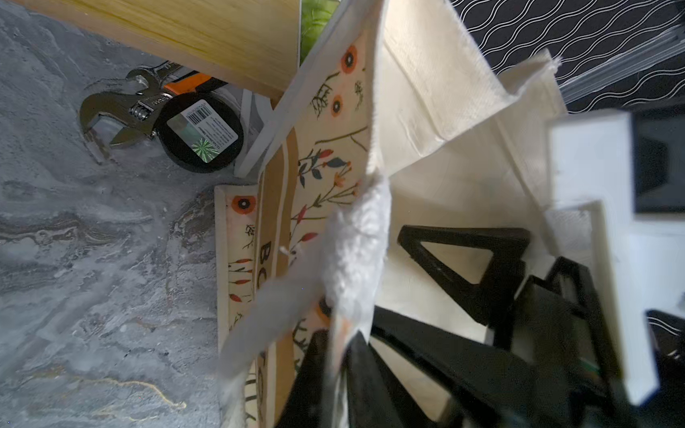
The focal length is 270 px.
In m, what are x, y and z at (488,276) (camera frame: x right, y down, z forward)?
(0.095, 0.037, 0.180)

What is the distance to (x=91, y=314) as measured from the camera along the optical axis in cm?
22.4

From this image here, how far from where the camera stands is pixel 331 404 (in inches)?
2.72

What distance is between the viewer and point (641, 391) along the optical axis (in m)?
0.099

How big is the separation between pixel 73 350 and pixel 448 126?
0.310 metres

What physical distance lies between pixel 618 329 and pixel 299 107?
0.566 ft

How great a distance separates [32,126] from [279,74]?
0.224 meters

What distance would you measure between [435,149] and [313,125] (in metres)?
0.072

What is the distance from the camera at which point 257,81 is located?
0.169 meters

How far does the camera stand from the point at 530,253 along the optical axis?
167 mm

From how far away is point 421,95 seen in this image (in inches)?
5.39

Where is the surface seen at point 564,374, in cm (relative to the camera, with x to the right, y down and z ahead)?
(7.3, 4.9, 9.3)

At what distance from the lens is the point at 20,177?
212 mm

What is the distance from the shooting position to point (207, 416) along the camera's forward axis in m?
0.258

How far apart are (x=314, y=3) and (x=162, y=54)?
217 millimetres

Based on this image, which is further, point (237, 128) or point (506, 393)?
point (237, 128)

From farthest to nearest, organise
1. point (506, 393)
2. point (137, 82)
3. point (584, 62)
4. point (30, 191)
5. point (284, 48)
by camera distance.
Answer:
point (584, 62) > point (137, 82) > point (30, 191) > point (284, 48) > point (506, 393)

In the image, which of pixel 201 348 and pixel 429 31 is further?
pixel 201 348

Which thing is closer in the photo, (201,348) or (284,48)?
(284,48)

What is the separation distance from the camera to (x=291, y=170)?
6.64 inches

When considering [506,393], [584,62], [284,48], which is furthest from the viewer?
[584,62]

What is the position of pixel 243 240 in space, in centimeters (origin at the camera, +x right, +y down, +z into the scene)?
(-10.9, 2.6, 30.1)

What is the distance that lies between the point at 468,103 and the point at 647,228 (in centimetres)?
7.5
